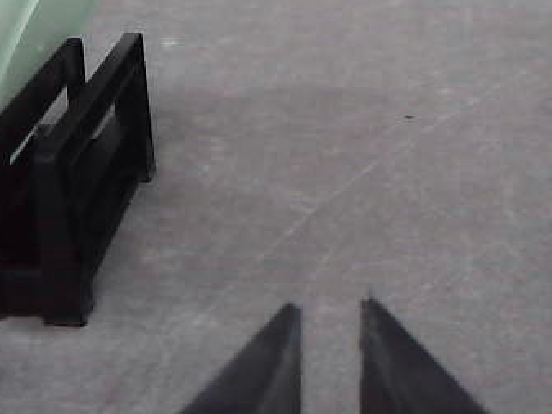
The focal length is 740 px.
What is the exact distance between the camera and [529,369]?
0.287m

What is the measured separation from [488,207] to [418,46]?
0.213 metres

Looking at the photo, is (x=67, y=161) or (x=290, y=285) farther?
(x=290, y=285)

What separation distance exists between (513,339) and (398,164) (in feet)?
0.450

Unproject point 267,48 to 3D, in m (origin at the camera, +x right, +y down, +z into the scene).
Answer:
(-0.006, -0.118, 0.543)

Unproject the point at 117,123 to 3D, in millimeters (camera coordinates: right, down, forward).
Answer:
(-75, -40, 353)

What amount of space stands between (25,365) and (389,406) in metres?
0.226

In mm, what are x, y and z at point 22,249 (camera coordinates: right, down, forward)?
(-101, 16, 307)

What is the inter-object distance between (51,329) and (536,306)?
0.200 m

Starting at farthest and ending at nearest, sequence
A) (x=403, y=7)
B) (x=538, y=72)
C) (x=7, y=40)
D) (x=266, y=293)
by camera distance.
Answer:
(x=403, y=7) → (x=538, y=72) → (x=266, y=293) → (x=7, y=40)

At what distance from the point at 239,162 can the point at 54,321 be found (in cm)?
14.2

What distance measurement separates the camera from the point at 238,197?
0.382 m

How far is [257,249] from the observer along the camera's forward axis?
346 mm

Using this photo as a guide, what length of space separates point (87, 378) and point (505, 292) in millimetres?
175

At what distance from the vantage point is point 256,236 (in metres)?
0.355

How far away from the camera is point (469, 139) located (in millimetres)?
434

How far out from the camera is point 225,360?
0.954ft

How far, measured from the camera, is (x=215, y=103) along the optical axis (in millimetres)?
468

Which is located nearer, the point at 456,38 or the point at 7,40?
the point at 7,40

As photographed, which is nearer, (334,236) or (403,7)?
(334,236)

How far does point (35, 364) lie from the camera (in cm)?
29.0

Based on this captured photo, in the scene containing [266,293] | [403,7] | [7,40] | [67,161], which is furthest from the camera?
[403,7]

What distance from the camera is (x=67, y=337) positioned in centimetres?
30.2
